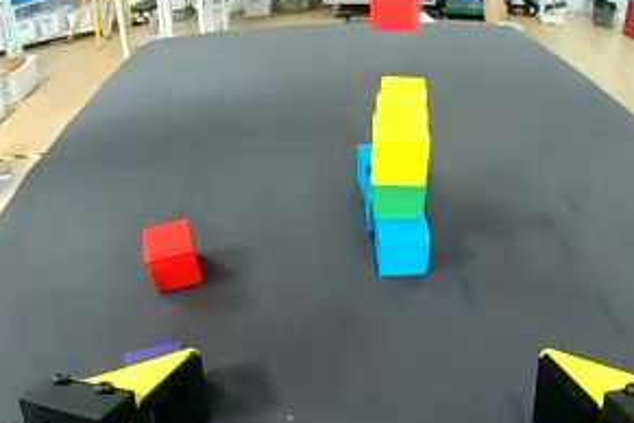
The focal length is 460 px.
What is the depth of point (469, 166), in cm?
39.0
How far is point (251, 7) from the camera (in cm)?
383.8
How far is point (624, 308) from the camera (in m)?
0.260
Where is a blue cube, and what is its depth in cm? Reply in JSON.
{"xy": [404, 238], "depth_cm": 27.0}
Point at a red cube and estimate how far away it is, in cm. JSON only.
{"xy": [171, 256], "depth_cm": 24.6}
